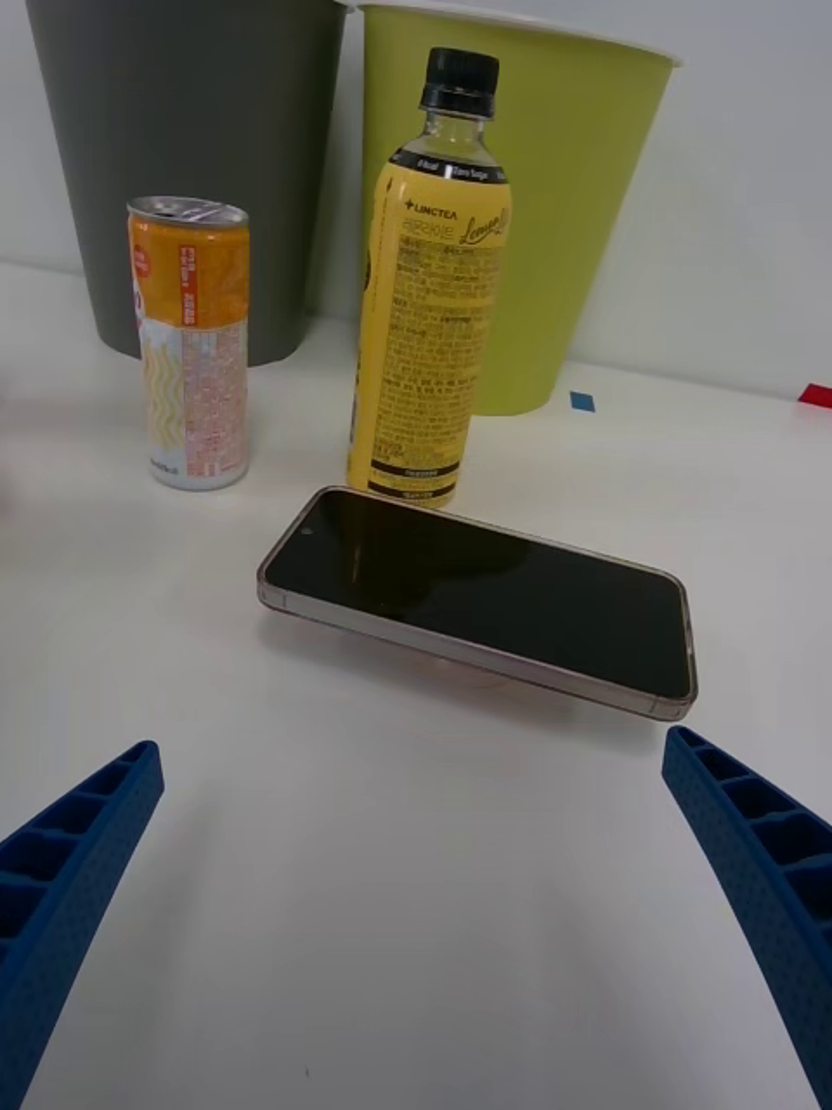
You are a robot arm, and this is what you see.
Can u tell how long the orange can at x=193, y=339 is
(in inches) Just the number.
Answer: 5.5
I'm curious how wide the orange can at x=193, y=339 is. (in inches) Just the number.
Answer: 1.9
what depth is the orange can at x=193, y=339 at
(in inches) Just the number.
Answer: 12.2
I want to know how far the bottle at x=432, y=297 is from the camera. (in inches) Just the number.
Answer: 11.9
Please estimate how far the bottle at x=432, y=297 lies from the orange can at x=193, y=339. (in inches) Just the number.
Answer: 4.4
